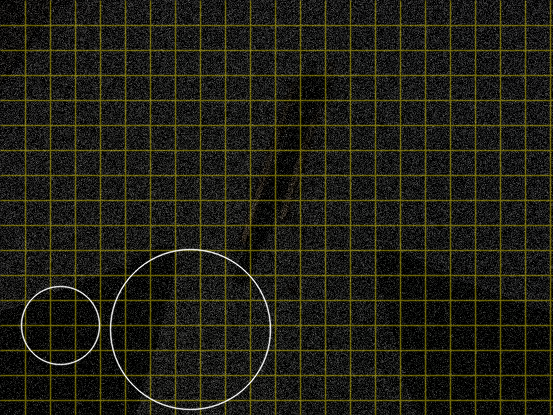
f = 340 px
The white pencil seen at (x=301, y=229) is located 13 cm from the end effector's fingertips.
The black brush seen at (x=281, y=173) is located 14 cm from the end effector's fingertips.
